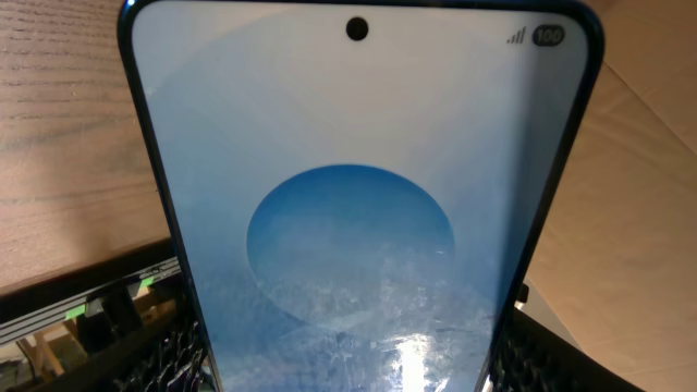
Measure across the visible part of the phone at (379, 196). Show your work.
True size ~ 8.1 cm
Edges: (161, 196), (551, 196)
Apparent size = 551 - 161 = 390 px
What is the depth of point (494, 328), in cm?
8.8
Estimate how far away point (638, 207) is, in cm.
69.7
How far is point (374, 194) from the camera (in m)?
0.07
